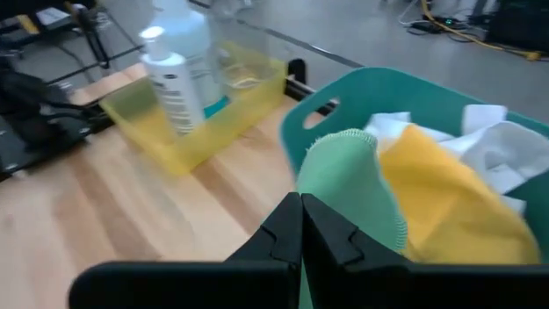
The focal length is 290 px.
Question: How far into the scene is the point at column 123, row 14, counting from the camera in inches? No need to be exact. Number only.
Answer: 132

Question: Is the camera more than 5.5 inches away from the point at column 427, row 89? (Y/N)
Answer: Y

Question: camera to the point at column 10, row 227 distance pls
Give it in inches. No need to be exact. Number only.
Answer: 15

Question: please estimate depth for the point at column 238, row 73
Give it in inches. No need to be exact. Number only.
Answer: 19

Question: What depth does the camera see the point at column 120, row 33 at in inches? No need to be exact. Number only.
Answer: 117

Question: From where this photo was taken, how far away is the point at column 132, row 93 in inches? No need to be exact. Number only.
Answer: 19

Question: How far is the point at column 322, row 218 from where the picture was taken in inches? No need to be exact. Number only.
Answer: 3

